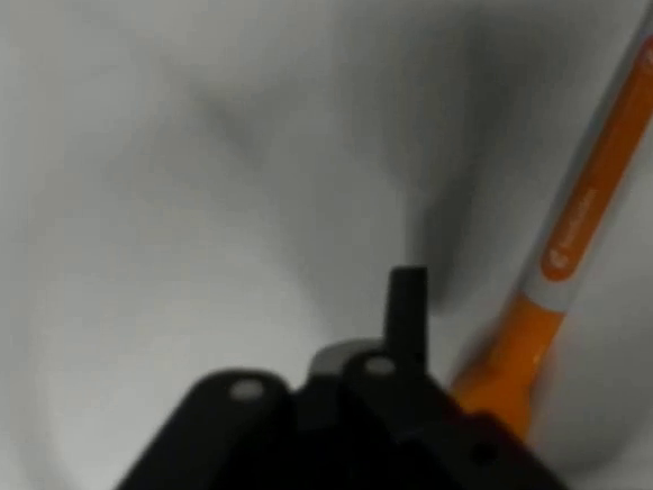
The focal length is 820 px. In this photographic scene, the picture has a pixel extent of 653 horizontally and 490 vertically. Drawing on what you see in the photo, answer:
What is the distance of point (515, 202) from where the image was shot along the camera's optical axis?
0.156 m

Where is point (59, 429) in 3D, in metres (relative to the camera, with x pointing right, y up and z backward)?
(-0.060, -0.042, -0.198)

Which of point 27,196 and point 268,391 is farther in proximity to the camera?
point 27,196

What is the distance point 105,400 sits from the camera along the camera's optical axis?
192 mm

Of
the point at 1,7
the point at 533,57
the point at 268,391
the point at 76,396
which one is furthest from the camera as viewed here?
the point at 76,396

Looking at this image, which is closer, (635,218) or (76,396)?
(635,218)

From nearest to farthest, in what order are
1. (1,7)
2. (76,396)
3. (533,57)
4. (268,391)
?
1. (268,391)
2. (533,57)
3. (1,7)
4. (76,396)

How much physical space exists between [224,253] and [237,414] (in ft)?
0.214

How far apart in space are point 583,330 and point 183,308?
8.3cm

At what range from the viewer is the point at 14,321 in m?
0.190

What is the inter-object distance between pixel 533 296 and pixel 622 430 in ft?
0.128

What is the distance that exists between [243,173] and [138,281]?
0.113ft

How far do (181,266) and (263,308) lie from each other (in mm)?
19

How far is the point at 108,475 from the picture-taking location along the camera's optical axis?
19.9cm

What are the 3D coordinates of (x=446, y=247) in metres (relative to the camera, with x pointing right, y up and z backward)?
(0.024, -0.001, -0.162)

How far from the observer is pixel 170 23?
159 mm

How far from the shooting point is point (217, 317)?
17.9cm

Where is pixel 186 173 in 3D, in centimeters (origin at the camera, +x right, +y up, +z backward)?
(-2.8, 1.4, -16.9)

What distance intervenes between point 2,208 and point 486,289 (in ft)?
0.332

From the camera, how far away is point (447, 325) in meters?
0.168

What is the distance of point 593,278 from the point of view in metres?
0.157

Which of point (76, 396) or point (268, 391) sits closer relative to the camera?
point (268, 391)

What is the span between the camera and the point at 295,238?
0.553 feet
